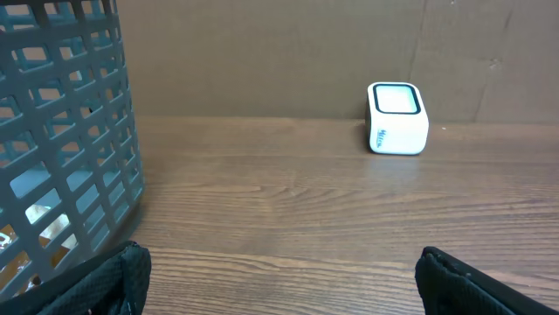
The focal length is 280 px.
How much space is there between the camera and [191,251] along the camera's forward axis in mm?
312

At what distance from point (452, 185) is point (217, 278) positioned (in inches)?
13.38

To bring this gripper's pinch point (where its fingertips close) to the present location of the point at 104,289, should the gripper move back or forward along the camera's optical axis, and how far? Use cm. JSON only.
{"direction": "back", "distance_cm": 2.0}

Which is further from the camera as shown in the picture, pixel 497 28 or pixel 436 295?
pixel 497 28

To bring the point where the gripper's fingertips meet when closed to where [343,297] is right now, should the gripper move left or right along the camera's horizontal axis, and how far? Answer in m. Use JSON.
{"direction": "right", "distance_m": 0.059}

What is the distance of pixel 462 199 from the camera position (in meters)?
0.375

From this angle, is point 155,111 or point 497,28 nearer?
point 497,28

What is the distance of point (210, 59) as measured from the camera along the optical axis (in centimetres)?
61.5

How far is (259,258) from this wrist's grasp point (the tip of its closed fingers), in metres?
0.220

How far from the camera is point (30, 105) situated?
0.580 ft

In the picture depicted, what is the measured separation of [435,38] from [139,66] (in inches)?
24.78

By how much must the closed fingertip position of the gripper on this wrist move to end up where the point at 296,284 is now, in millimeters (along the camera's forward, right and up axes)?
(179, 16, -88)

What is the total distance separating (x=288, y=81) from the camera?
1.998 ft

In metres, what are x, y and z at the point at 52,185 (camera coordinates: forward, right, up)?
(0.201, -0.164, -0.020)

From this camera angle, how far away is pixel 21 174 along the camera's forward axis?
0.176m

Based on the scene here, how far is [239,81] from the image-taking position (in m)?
0.629

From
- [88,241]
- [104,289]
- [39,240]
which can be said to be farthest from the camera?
[88,241]

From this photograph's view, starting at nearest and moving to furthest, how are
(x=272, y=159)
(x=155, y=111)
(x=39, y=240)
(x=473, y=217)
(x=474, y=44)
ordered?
(x=39, y=240)
(x=473, y=217)
(x=272, y=159)
(x=474, y=44)
(x=155, y=111)

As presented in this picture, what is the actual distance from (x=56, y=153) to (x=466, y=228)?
410 millimetres

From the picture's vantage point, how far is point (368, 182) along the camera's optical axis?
16.29 inches

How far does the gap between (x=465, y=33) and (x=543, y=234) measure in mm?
369

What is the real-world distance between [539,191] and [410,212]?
196 millimetres

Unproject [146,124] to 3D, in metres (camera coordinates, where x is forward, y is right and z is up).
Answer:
(0.617, -0.294, 0.074)

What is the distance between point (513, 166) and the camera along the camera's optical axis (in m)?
0.438

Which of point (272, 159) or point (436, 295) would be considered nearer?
point (436, 295)

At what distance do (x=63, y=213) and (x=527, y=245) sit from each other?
1.486 feet

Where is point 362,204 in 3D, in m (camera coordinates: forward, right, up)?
(0.372, 0.106, -0.060)
